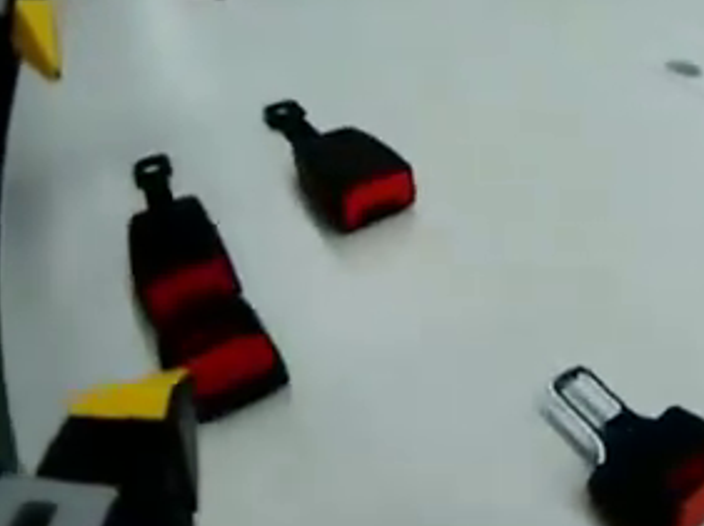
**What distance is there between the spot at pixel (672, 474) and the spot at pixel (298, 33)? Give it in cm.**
49.7 cm

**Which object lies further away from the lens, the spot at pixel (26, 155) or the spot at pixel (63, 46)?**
the spot at pixel (63, 46)

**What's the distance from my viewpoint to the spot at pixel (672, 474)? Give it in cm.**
14.9 cm

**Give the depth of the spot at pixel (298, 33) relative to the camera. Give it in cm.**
50.1 cm

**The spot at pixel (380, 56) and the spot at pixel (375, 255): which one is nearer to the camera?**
the spot at pixel (375, 255)

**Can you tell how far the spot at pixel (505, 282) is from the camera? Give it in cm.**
25.9 cm

